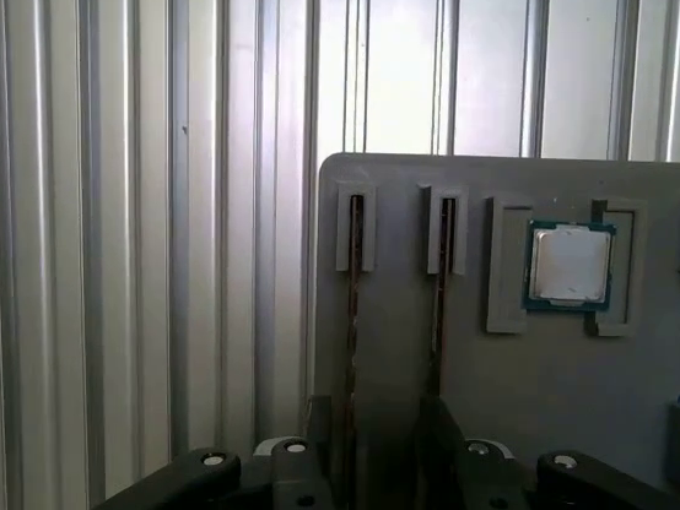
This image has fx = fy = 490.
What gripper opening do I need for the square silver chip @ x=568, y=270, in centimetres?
Around 3.2 cm
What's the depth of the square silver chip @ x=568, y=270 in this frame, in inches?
Around 7.8 in
